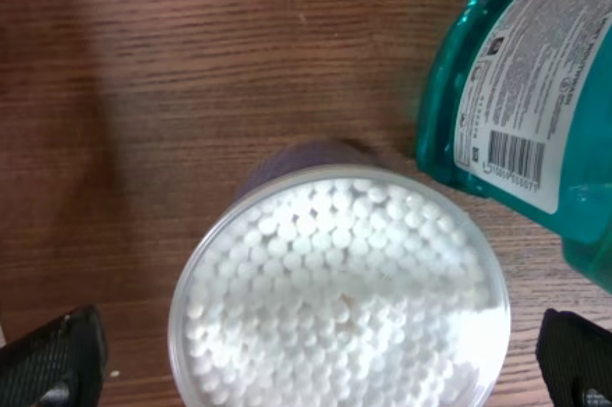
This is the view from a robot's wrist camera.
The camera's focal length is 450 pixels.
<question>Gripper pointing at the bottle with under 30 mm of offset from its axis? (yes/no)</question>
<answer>No.</answer>
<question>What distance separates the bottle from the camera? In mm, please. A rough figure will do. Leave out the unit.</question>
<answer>78</answer>
